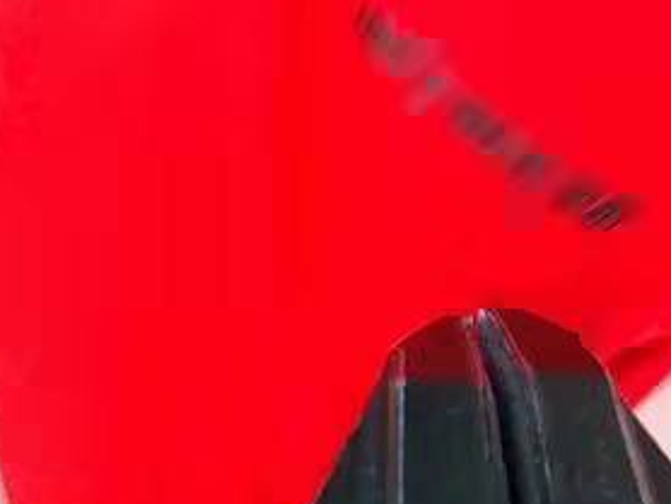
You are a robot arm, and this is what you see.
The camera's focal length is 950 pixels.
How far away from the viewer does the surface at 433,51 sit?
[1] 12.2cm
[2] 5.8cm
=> [1] 12.2cm
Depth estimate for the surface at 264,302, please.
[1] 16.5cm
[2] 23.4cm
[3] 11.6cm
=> [3] 11.6cm
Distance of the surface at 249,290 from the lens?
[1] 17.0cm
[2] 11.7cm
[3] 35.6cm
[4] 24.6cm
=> [2] 11.7cm
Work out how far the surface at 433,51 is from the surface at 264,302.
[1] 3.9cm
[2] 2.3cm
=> [1] 3.9cm
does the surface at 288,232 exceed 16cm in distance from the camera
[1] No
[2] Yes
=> [1] No
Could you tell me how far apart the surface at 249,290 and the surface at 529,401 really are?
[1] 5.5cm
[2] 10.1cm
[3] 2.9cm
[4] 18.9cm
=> [1] 5.5cm
